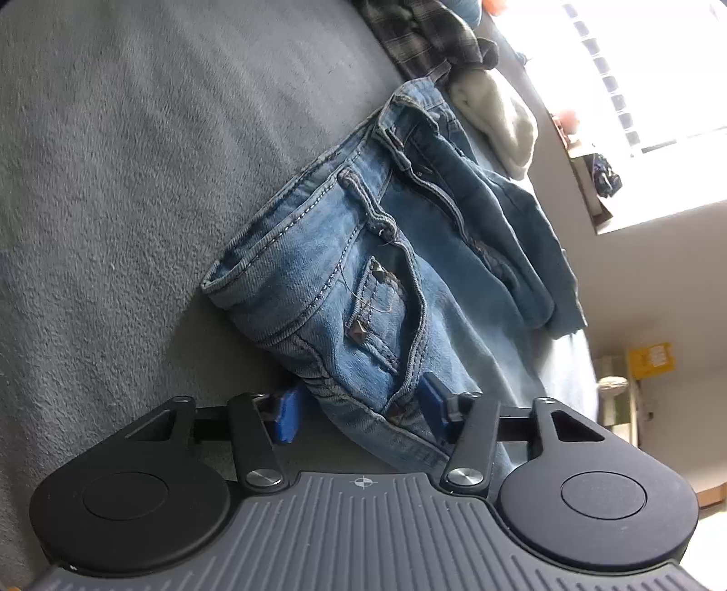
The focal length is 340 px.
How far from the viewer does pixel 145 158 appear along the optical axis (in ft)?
0.35

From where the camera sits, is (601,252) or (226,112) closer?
(226,112)

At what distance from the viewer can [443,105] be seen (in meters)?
0.32

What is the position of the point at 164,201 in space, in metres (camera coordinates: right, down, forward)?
(-0.079, -0.038, 0.112)

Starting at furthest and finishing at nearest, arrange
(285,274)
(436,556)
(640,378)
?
(640,378) → (285,274) → (436,556)

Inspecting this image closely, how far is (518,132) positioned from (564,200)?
107.0cm

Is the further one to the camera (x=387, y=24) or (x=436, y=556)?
(x=387, y=24)

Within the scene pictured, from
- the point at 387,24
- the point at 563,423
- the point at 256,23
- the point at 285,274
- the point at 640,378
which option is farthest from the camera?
the point at 640,378

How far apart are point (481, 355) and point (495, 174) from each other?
9.24 inches

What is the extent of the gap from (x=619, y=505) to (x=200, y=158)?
0.18m

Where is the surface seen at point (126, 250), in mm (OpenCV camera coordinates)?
(-86, -17, 99)

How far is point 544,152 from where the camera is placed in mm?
1245

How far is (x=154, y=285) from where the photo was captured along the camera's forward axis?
10.6 cm

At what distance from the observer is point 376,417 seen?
0.418ft

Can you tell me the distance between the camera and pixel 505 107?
469 millimetres

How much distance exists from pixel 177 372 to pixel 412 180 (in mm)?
194

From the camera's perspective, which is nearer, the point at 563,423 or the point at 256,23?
the point at 563,423

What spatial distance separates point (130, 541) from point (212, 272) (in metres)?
0.10

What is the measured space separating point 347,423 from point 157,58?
0.19m

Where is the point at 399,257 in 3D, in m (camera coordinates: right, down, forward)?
(0.018, -0.021, 0.180)

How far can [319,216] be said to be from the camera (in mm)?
149

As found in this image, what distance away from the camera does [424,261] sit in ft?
0.67

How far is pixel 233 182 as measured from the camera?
13.8 cm
